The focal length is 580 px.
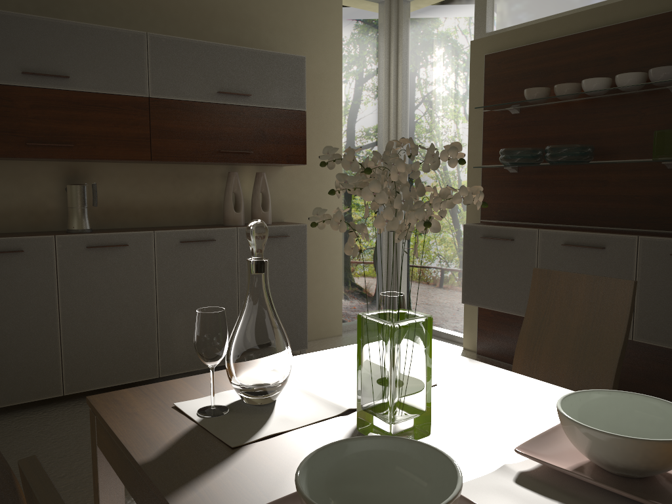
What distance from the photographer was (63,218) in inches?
146

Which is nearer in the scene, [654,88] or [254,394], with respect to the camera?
[254,394]

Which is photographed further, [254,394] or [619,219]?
[619,219]

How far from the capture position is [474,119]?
14.6ft

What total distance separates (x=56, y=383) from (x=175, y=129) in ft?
5.63

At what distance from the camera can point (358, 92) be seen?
511 centimetres

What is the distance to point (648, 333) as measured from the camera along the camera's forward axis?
10.1 ft

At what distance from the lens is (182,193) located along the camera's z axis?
4153 mm

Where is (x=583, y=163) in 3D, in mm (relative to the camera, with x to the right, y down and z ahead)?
(1448, -517, 3410)

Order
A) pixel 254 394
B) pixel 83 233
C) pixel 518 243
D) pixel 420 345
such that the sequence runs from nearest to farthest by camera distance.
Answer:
pixel 420 345
pixel 254 394
pixel 83 233
pixel 518 243

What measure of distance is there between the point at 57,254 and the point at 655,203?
3.48 meters

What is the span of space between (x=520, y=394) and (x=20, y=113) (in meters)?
3.06

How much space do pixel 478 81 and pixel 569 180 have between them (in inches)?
43.8

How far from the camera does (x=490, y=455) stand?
1.10 meters

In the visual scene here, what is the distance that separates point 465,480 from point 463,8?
4351 mm

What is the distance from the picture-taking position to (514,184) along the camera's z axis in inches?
162

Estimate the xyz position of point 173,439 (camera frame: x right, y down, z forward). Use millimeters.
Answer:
(-327, 378, 1173)

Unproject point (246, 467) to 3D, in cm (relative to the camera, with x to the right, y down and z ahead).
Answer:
(-16, 39, 106)

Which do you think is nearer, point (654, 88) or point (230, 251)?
point (654, 88)

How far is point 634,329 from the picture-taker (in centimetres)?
313

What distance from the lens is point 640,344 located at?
3.46 m

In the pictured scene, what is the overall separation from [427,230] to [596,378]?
3.11 ft

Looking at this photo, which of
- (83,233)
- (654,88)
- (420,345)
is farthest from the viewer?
(83,233)
